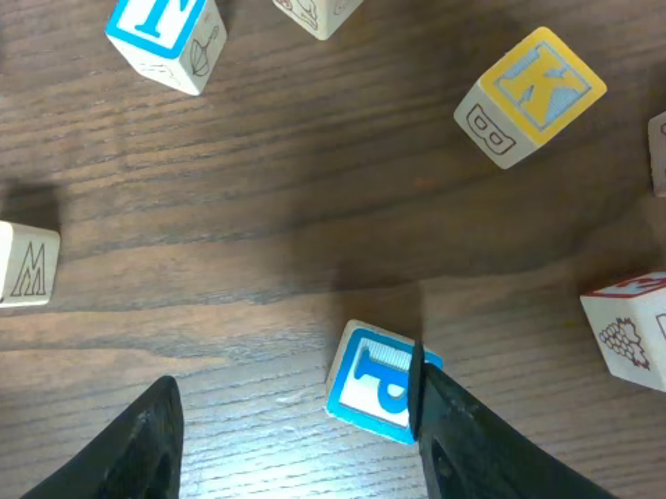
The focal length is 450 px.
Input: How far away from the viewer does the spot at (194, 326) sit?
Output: Roughly 173 millimetres
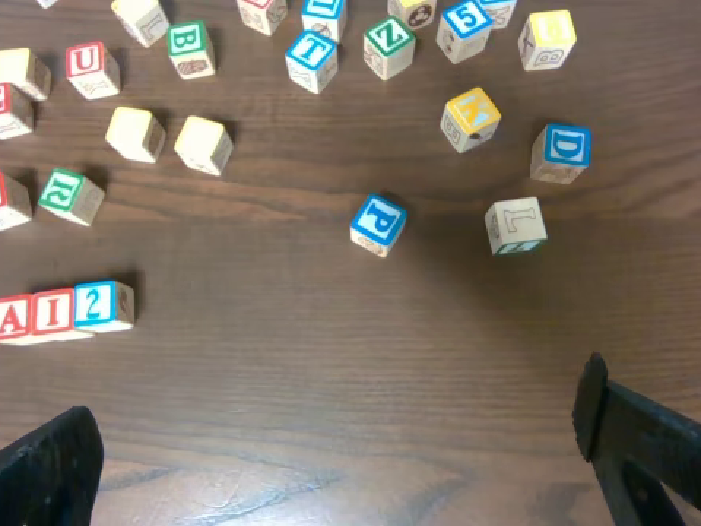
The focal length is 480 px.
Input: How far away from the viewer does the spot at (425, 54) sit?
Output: Roughly 394 millimetres
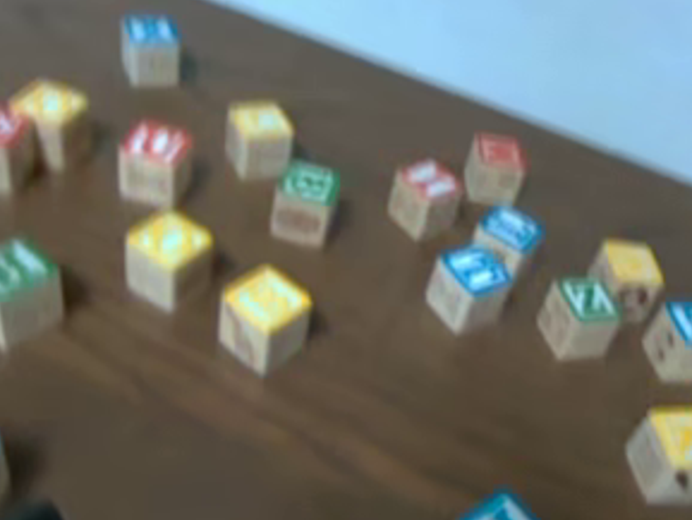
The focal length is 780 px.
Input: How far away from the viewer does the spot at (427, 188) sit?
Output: Roughly 443 millimetres
